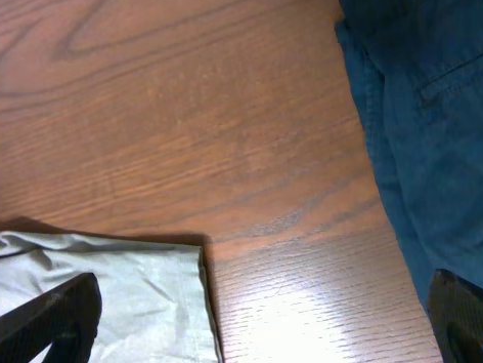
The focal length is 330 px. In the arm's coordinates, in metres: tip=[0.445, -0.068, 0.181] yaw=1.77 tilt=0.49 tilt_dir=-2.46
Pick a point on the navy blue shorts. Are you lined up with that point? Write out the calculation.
Navy blue shorts: pixel (470, 62)
Where the gripper would land: (317, 219)
Gap right in the image ≈ 0.107 m
Gap up in the image ≈ 0.116 m
Image right, in the arm's axes = (cos(yaw), sin(yaw)) = (cos(1.77), sin(1.77)) = (-0.198, 0.980)
Image up, in the arm's axes = (-sin(yaw), cos(yaw)) = (-0.980, -0.198)
Move = gap right × image right + gap up × image up = 0.107 × (-0.198, 0.980) + 0.116 × (-0.980, -0.198) = (-0.135, 0.082) m
New position = tip + move = (0.445, -0.068) + (-0.135, 0.082) = (0.310, 0.014) m
Length of the move = √((-0.135)² + 0.082²) = 0.158 m
Lined up (within 0.02 m)? 0.158 ≥ 0.02, so no
